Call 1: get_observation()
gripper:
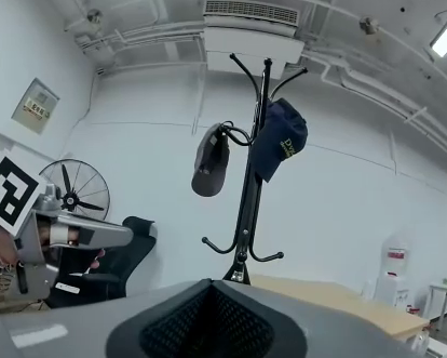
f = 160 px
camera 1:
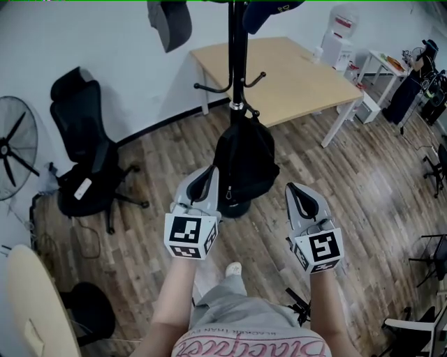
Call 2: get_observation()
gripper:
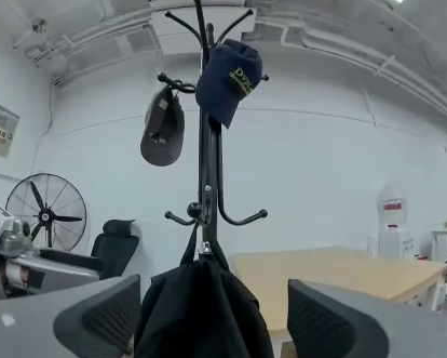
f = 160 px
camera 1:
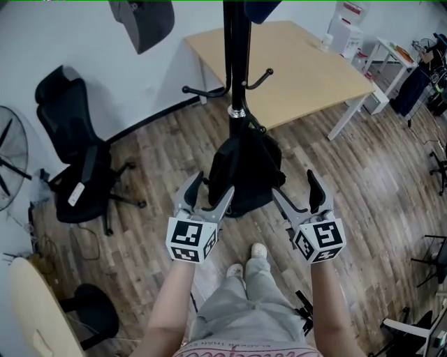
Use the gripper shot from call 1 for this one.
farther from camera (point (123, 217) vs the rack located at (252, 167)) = point (123, 217)
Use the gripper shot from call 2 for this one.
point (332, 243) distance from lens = 128 centimeters
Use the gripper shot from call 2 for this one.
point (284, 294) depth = 50 centimeters
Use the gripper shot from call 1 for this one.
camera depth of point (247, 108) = 178 centimeters
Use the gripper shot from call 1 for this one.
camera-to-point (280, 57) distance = 146 centimeters
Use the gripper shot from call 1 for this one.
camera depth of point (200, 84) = 185 centimeters
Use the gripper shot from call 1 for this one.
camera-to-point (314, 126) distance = 172 centimeters
